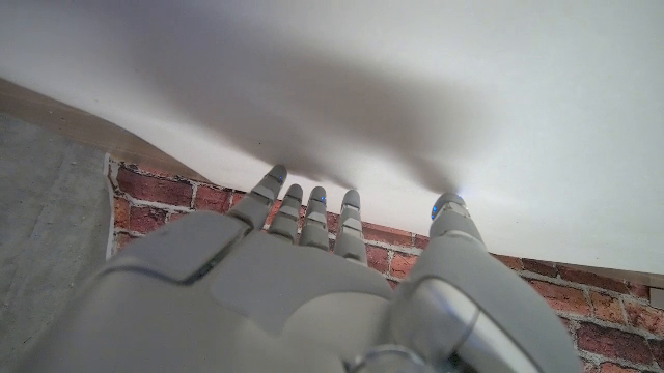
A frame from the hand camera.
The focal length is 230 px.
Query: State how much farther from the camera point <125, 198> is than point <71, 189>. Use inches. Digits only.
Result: 3.2
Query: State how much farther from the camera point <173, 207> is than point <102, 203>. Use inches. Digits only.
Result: 4.5
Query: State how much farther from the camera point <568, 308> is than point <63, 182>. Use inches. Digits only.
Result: 5.1
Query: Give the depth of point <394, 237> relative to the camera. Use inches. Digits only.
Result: 23.7
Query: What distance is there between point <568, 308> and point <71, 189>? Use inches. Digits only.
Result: 42.4
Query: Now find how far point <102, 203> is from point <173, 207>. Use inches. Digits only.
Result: 5.2
